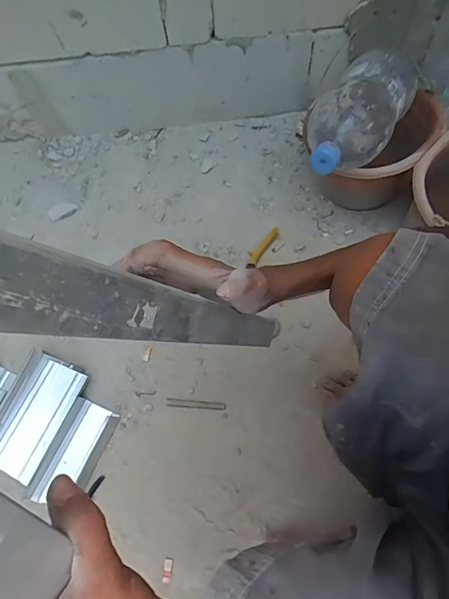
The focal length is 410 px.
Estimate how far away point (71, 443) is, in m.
0.679
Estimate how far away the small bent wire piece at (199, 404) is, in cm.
71.7
